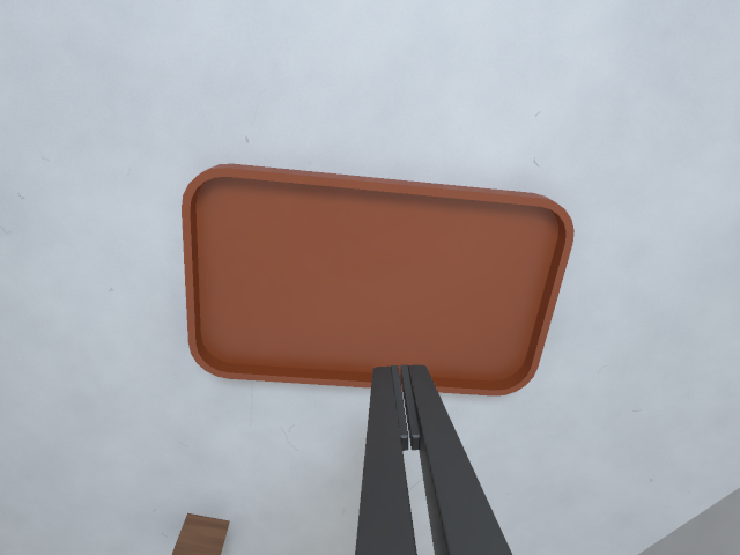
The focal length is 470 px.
How far is the block at (201,535) located from the tray at (369,278)?
19.7 cm
How far is point (350,256) located from point (473,113)?
8.8 cm
How far is point (629,190) located from point (571,420)?
13.9 cm
How far is point (156,242) located from point (268,486)?
16.7 cm
Note to self: check how much farther the block at (201,535) is from the camera than the tray at (369,278).
5.1 cm
